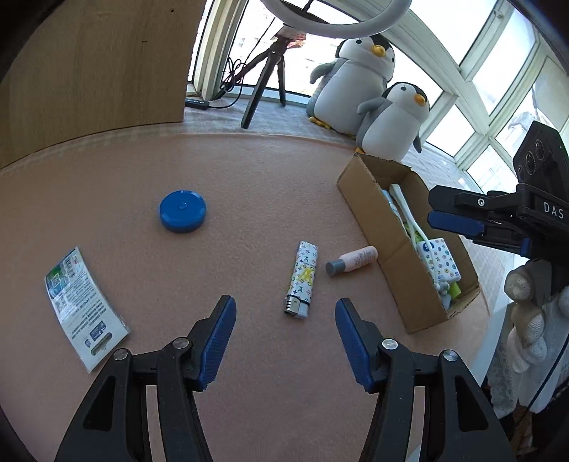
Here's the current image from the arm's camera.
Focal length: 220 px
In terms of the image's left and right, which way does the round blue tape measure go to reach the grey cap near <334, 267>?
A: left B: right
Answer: B
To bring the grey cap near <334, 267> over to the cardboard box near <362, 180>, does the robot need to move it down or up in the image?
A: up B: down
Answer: A
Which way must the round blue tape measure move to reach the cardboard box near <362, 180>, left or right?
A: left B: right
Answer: B
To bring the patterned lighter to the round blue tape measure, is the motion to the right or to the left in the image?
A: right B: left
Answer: B
